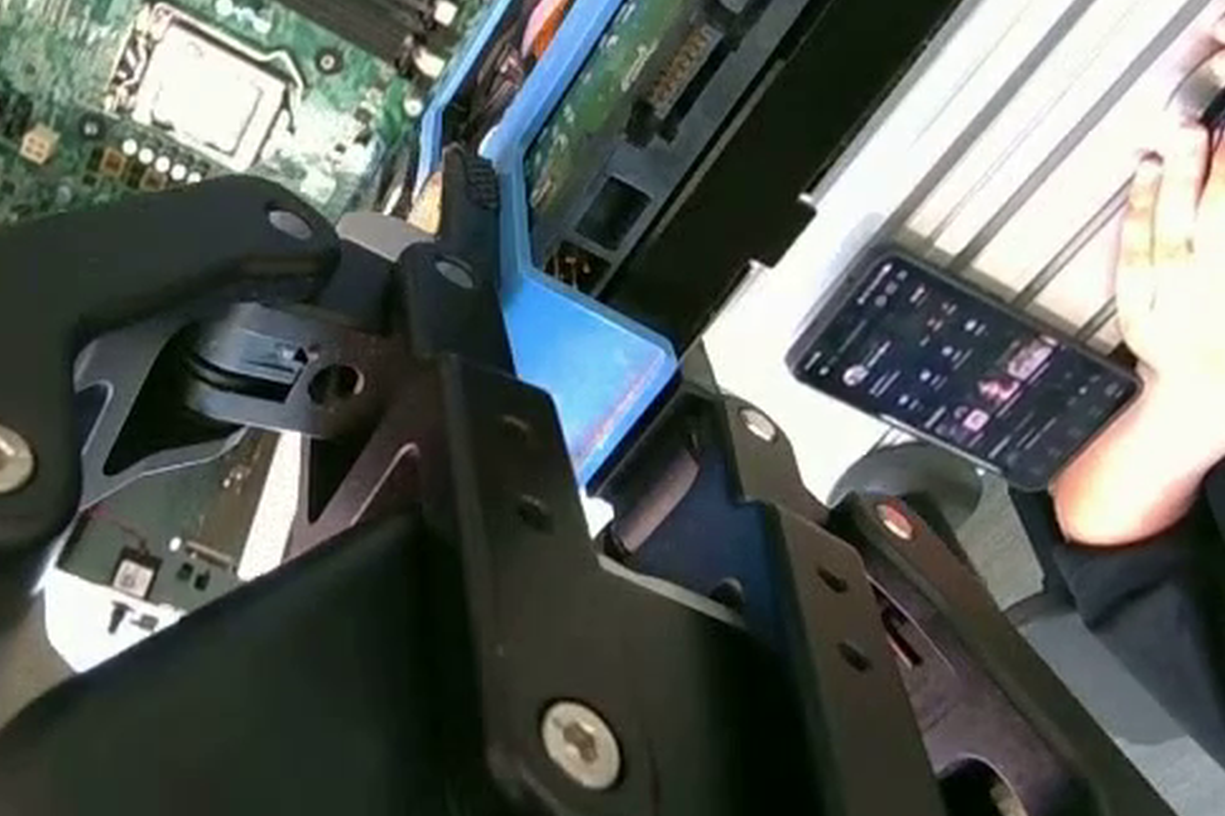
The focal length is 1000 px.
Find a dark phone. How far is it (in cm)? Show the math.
Position in the image: (923, 352)
Edges: (930, 440), (999, 302)
Apparent size = sqrt((999 - 930)^2 + (440 - 302)^2) = 154 px
Actual size: about 7.8 cm
Distance from the camera = focal length * actual size / apparent size = 1000 * 7.8 / 154 = 50.6 cm
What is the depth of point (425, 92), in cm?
41.0
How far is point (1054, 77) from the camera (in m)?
0.418
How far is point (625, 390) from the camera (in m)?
0.133
